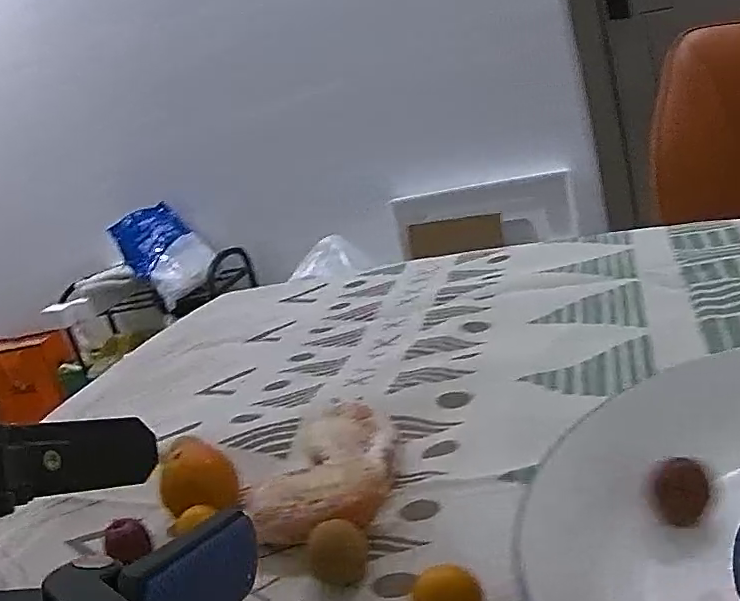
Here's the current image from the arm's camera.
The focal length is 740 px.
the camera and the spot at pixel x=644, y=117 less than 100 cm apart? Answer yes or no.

no

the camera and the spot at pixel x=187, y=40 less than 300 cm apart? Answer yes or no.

yes

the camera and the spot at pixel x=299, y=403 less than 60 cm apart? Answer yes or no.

yes

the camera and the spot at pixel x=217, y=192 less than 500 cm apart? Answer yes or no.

yes

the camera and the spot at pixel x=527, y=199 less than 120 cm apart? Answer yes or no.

no

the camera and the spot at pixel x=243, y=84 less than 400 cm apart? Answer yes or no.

yes

